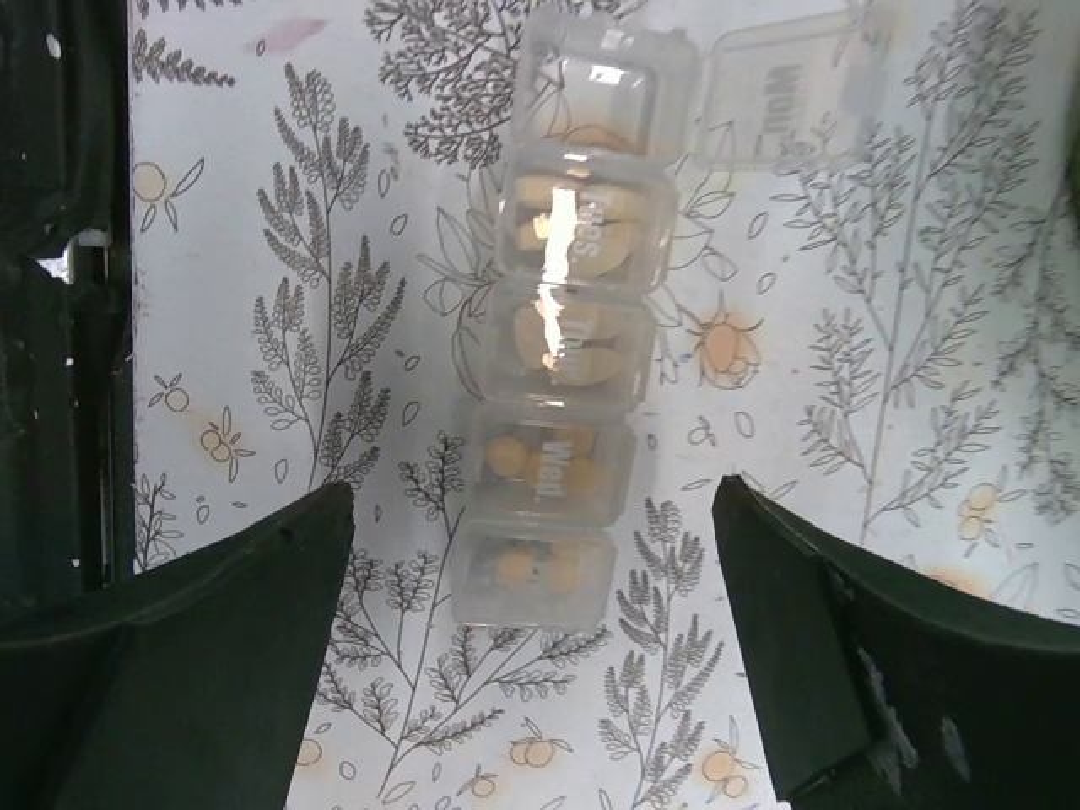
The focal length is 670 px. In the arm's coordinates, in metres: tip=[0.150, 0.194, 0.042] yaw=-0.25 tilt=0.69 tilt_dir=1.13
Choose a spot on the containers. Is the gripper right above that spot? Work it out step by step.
Containers: pixel (566, 338)
Spot straight below the gripper: (518, 460)
Error right in the picture: about 0.012 m
Error up in the picture: about 0.033 m
Picture right, in the arm's axes = (cos(yaw), sin(yaw)) = (cos(-0.25), sin(-0.25)) = (0.969, -0.247)
Picture up, in the arm's axes = (-sin(yaw), cos(yaw)) = (0.247, 0.969)
Move = error right * picture right + error up * picture up = 0.012 * (0.969, -0.247) + 0.033 * (0.247, 0.969) = (0.020, 0.029) m
Target = tip + move = (0.150, 0.194) + (0.020, 0.029) = (0.170, 0.223) m
Distance to move = sqrt(0.020^2 + 0.029^2) = 0.035 m
Lined up (within 0.02 m)? 0.035 >= 0.02, so no
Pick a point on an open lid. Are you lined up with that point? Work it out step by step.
Open lid: pixel (785, 85)
Spot straight below the gripper: (518, 460)
Error right in the picture: about 0.069 m
Error up in the picture: about 0.097 m
Picture right, in the arm's axes = (cos(yaw), sin(yaw)) = (cos(-0.25), sin(-0.25)) = (0.969, -0.247)
Picture up, in the arm's axes = (-sin(yaw), cos(yaw)) = (0.247, 0.969)
Move = error right * picture right + error up * picture up = 0.069 * (0.969, -0.247) + 0.097 * (0.247, 0.969) = (0.091, 0.077) m
Target = tip + move = (0.150, 0.194) + (0.091, 0.077) = (0.241, 0.271) m
Distance to move = sqrt(0.091^2 + 0.077^2) = 0.119 m
Lined up (within 0.02 m)? 0.119 >= 0.02, so no
